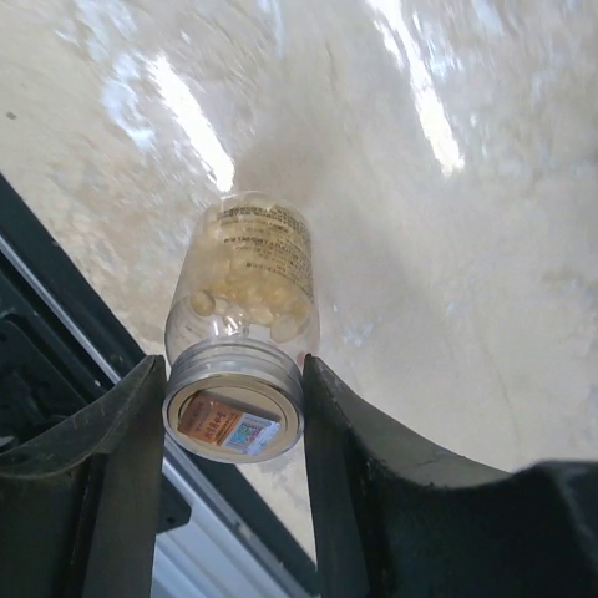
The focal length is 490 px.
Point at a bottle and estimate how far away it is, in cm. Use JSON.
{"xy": [243, 323], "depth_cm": 14.3}
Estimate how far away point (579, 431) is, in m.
0.297
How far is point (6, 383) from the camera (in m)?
0.320
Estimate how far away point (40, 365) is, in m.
0.312
